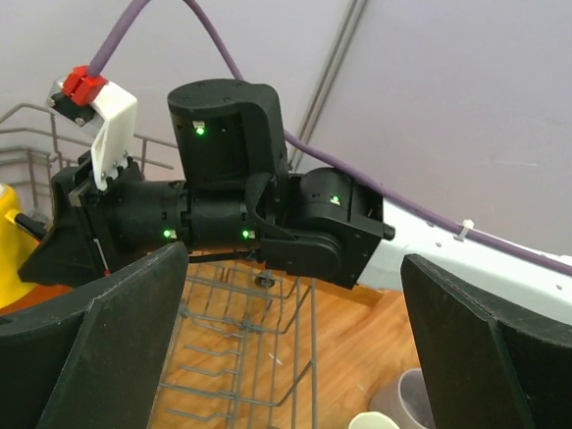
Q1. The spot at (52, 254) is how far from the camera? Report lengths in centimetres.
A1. Depth: 30.6 centimetres.

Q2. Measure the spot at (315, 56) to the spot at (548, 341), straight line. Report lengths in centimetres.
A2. approx 86.2 centimetres

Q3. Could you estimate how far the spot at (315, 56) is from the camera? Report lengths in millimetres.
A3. About 841 millimetres.

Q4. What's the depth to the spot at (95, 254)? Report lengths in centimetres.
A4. It's roughly 28.6 centimetres from the lens.

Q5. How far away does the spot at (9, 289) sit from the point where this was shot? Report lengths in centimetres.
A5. Close to 32.0 centimetres.

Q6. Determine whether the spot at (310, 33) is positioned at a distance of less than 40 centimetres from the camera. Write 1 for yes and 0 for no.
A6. 0

